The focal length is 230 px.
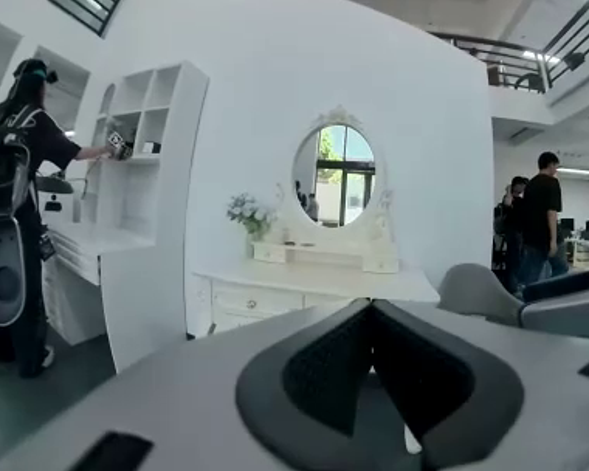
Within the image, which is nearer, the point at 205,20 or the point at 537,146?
the point at 205,20

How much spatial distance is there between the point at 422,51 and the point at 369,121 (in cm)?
59.3

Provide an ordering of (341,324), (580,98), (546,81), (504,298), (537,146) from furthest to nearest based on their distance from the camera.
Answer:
(537,146)
(546,81)
(580,98)
(504,298)
(341,324)

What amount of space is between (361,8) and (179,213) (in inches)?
70.57

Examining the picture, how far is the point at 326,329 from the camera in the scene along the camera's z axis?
8.9 centimetres

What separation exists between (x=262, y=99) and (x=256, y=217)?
2.331ft

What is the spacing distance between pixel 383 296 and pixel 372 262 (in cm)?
30.5

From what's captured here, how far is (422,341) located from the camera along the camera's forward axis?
0.073 metres

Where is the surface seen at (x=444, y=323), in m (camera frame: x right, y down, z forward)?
(0.055, 0.037, 0.079)

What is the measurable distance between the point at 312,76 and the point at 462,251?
4.386 feet

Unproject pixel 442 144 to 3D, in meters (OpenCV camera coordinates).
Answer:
(0.773, -0.473, 1.007)

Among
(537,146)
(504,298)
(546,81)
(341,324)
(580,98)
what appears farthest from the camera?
(537,146)

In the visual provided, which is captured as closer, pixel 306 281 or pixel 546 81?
pixel 306 281

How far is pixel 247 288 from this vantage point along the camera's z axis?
3.145 feet

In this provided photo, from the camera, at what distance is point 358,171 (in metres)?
1.170

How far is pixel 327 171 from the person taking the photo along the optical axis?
4.038 feet

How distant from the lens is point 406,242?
1.126 metres

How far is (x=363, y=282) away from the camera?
3.047 feet

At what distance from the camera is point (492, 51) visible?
1.939 m

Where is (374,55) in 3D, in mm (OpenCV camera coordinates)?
(410, -1058, 1058)

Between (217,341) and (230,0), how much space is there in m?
2.293

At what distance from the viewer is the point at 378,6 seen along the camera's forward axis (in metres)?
3.351
